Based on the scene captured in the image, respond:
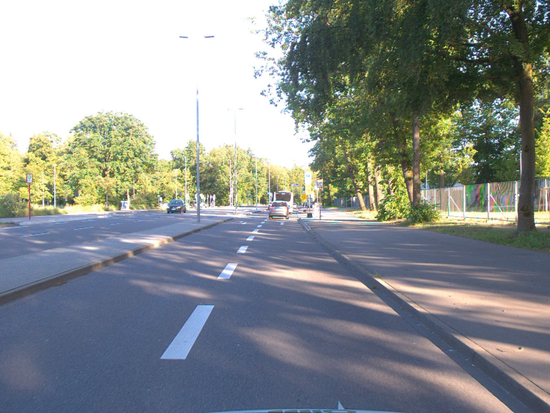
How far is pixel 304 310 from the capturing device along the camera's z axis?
7.99 m

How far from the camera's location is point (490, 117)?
6320 centimetres

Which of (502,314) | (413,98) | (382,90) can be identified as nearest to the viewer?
(502,314)

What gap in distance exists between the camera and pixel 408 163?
31.9m

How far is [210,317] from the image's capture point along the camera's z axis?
7.57 m

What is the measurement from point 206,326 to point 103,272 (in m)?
5.78

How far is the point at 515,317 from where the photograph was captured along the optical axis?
675 centimetres

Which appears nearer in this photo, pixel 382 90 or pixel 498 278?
pixel 498 278

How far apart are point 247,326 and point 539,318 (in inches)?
140

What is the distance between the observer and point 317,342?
20.7ft

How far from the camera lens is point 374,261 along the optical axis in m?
13.3

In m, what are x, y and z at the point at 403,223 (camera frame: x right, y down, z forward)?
(6.84, 0.85, 29.49)

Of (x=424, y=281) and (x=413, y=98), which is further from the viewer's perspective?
(x=413, y=98)

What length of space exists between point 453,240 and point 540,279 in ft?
29.0

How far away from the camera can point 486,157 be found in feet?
209

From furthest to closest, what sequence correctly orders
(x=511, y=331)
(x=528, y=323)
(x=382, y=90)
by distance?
(x=382, y=90)
(x=528, y=323)
(x=511, y=331)

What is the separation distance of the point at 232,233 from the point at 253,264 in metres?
12.1

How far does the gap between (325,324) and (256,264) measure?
22.6ft

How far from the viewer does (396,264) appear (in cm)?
1266

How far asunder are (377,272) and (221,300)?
4053mm

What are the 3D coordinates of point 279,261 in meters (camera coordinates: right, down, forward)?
(0.11, 1.37, 14.46)

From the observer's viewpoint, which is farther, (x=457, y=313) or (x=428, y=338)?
(x=457, y=313)

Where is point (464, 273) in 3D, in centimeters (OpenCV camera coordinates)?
(366, 123, 1063)
